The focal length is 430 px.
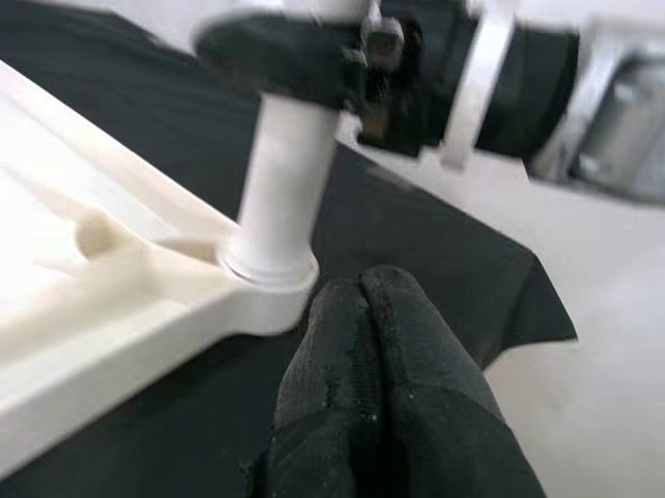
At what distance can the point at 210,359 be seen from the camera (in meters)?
0.226

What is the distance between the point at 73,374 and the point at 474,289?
30.6cm

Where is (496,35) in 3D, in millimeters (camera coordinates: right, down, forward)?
(50, -67, 130)

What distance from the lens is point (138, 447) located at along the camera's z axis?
18.2cm

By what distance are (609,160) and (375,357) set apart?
117 millimetres

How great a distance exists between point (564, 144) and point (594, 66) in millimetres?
25

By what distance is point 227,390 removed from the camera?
214 millimetres

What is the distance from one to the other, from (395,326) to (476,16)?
0.370ft

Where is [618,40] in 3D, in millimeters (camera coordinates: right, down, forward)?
(84, -61, 122)

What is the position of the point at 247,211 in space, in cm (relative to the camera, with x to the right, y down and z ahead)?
(-4.4, -1.9, 21.0)

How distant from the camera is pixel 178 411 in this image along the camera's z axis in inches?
7.81

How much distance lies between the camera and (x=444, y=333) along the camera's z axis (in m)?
0.069

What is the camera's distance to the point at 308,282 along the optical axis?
23.7cm

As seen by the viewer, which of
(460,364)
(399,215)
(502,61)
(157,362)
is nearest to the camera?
(460,364)

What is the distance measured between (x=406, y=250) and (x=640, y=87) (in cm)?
26.5

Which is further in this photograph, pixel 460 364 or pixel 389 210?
pixel 389 210

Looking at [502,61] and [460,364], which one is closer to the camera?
[460,364]

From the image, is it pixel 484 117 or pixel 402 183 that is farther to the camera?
pixel 402 183

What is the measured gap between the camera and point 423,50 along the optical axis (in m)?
0.133

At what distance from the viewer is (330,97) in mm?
151

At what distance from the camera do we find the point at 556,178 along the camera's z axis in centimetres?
14.8

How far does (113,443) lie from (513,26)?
0.729ft

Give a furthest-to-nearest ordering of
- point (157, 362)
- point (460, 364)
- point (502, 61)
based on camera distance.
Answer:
1. point (157, 362)
2. point (502, 61)
3. point (460, 364)
